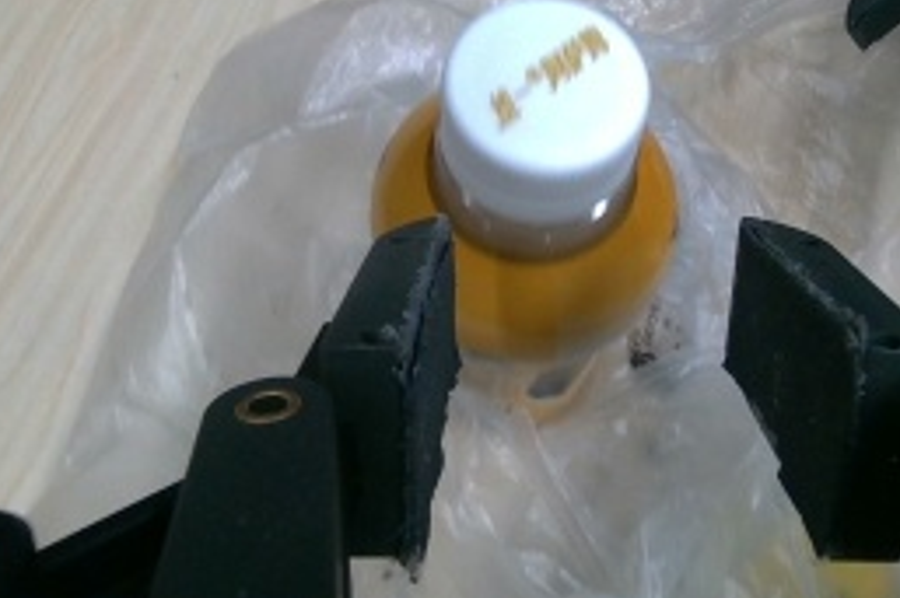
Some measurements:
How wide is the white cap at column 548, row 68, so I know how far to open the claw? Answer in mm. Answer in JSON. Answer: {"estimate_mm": 28}
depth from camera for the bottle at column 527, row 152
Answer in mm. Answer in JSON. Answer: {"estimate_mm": 103}
